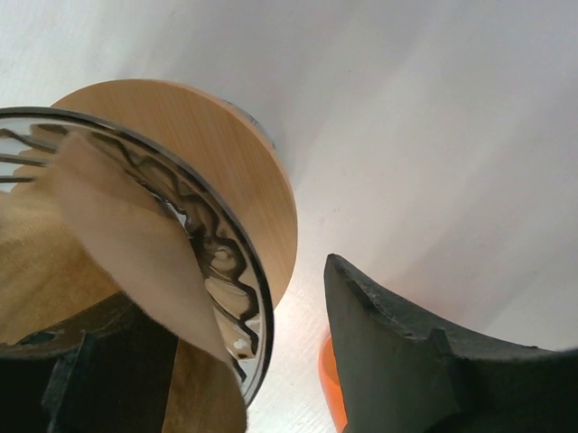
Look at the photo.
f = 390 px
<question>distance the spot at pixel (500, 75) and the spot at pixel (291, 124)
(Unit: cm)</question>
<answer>12</answer>
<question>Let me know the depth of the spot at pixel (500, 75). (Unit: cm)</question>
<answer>23</answer>
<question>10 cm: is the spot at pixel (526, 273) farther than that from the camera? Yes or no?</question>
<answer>yes</answer>
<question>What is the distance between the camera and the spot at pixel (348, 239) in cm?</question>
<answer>27</answer>
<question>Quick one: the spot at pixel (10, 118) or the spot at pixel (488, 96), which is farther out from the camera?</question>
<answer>spot at pixel (488, 96)</answer>
